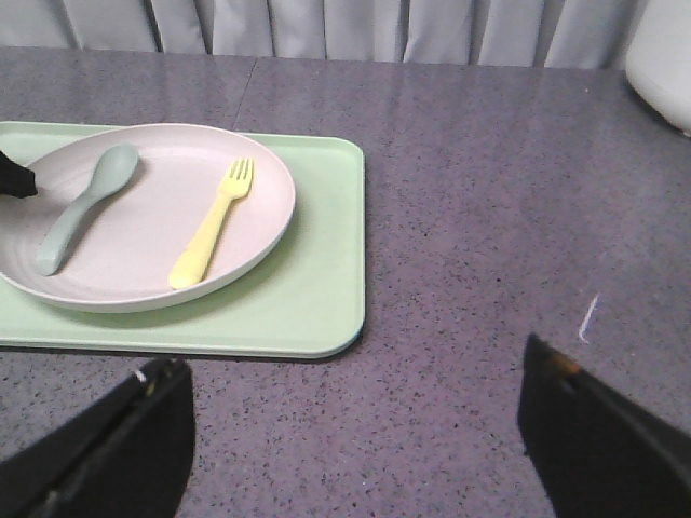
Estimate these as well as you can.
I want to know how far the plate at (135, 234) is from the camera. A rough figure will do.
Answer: Approximately 41 centimeters.
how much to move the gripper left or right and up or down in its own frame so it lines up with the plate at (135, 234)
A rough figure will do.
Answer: The gripper should go 16 centimeters left and 7 centimeters down.
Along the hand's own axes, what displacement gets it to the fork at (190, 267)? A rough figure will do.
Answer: Measured from the fingertips in gripper coordinates, the fork at (190, 267) lies 11 centimeters left, 8 centimeters down and 25 centimeters forward.
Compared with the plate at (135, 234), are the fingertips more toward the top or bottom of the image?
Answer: The fingertips are nearer the bottom of the image than the plate at (135, 234).
